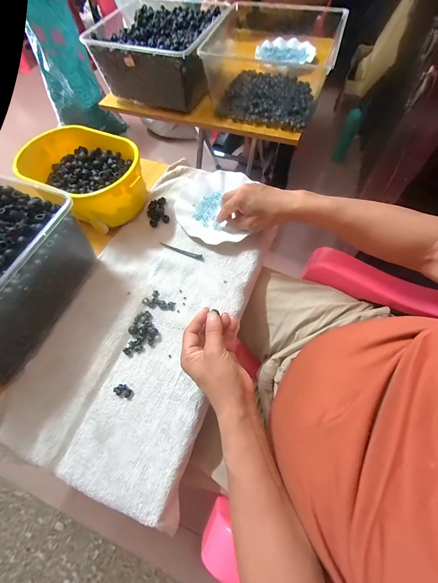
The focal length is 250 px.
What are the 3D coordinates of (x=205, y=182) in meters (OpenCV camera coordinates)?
(-0.030, -0.237, 0.538)

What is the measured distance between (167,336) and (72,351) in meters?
0.155

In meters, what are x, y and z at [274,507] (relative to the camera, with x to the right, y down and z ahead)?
(0.058, 0.226, 0.259)

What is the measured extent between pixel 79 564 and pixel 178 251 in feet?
2.865

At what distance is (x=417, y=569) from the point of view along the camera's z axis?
0.530 ft

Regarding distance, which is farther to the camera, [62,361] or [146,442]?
[62,361]

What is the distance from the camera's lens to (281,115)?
0.662 m

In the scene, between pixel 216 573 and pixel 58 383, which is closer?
pixel 216 573

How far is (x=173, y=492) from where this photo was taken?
12.75 inches

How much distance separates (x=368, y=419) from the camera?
0.782 ft

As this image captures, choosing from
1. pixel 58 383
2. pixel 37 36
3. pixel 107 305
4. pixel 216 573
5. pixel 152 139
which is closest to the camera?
pixel 216 573

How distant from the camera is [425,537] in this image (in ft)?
0.548

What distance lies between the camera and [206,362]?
30.6cm

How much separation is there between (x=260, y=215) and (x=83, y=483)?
0.462 m

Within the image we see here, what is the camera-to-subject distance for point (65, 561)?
664mm

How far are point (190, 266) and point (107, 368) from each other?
220 millimetres

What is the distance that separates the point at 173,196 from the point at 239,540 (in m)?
0.561

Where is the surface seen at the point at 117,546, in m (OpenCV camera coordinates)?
(-0.279, 0.704, 0.684)

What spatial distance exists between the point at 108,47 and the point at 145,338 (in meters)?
0.706

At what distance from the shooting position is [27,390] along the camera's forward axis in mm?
378

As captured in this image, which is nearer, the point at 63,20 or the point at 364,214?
the point at 364,214

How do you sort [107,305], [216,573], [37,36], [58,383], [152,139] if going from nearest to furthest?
1. [216,573]
2. [58,383]
3. [107,305]
4. [37,36]
5. [152,139]

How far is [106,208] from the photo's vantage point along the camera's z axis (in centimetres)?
45.5
